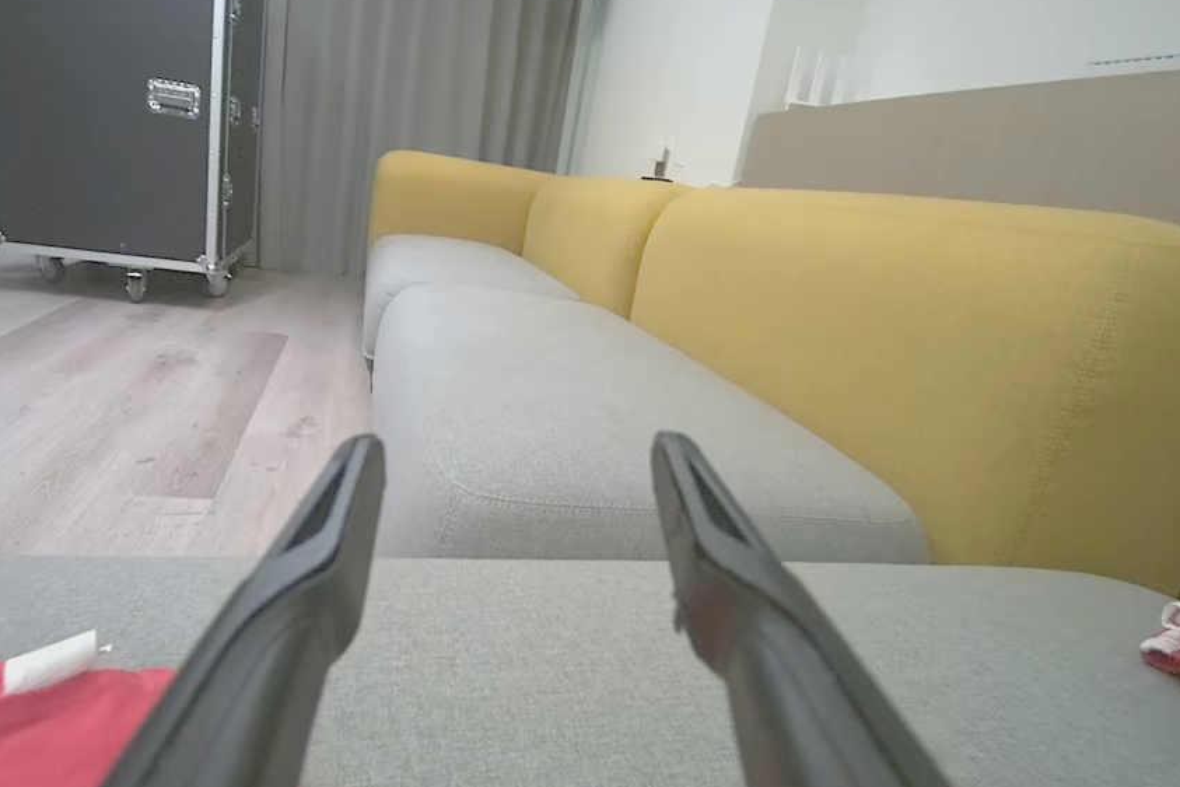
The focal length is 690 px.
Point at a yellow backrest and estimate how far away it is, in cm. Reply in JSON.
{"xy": [1025, 352], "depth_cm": 69.8}
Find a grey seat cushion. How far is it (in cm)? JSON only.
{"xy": [534, 389], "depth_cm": 82.8}
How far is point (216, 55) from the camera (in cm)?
216.8
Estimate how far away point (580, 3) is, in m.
3.394
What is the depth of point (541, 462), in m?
0.656
